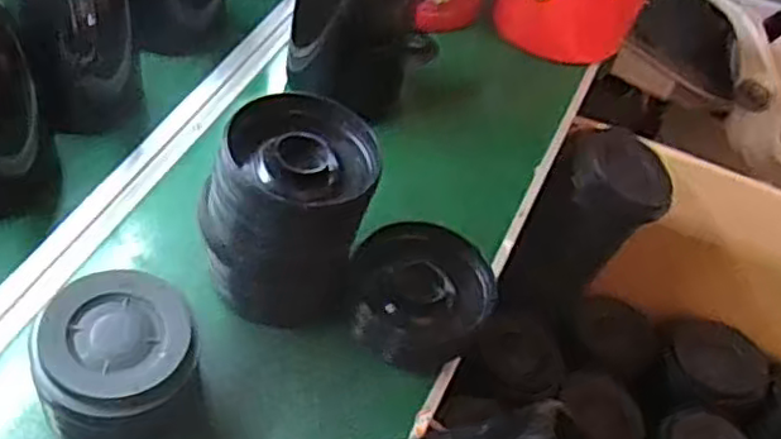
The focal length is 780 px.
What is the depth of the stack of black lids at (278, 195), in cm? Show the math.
Endpoints: (322, 96), (245, 319)
Real span: about 19.6 cm
Span in pixels = sqrt((322 - 245)^2 + (319 - 96)^2) = 236 px
Depth = focal length * real span / span in pixels = 780 * 19.6 / 236 = 64.8 cm
